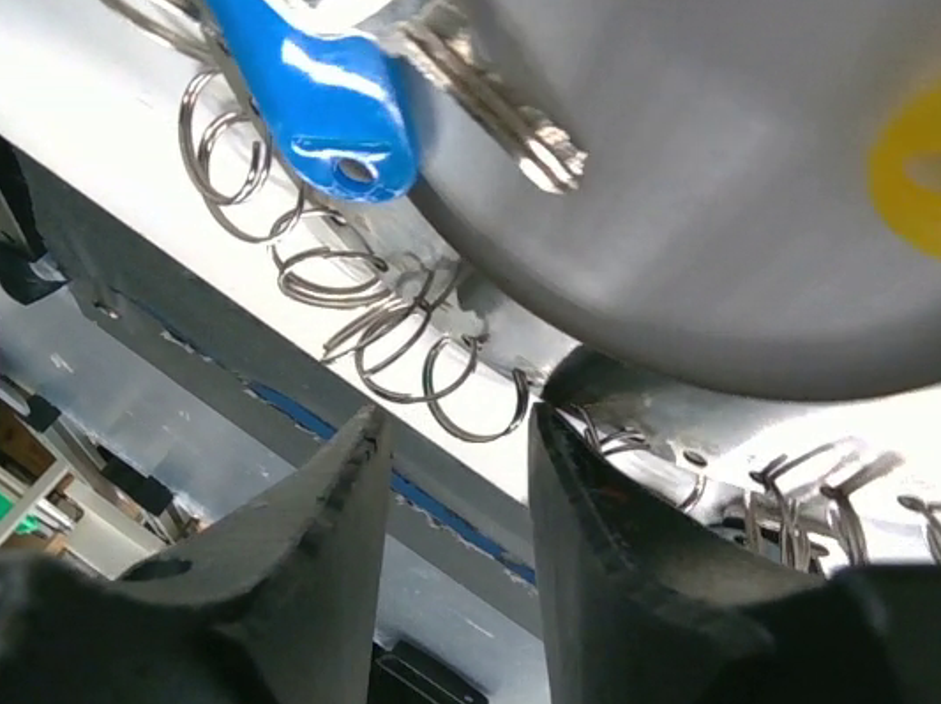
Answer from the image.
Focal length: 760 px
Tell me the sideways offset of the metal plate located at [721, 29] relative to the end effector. right 2.7 cm
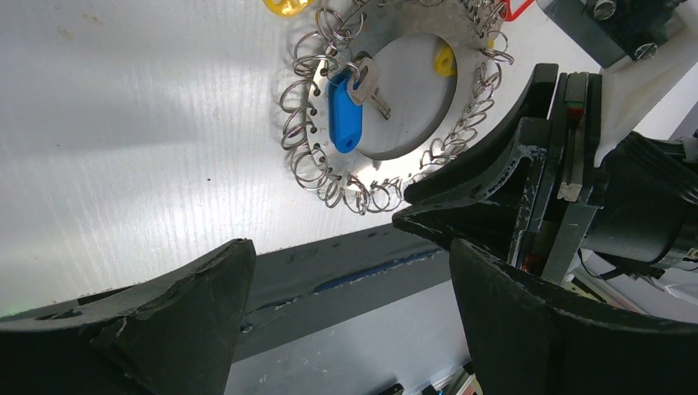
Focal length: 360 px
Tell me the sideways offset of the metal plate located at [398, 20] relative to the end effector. right 2.6 cm
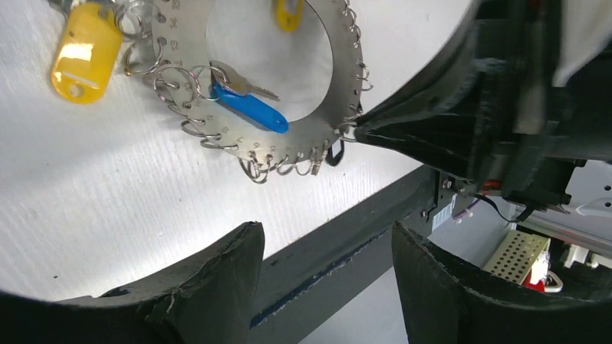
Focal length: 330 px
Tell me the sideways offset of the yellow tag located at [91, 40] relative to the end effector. left 11.7 cm
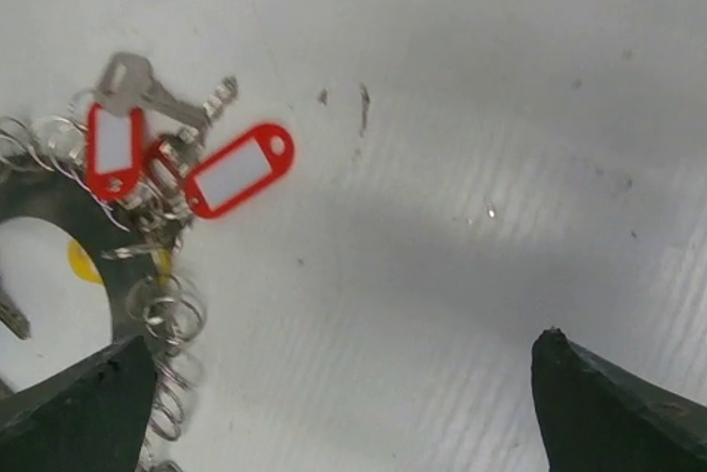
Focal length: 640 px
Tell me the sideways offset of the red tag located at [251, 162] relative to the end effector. left 3.4 cm
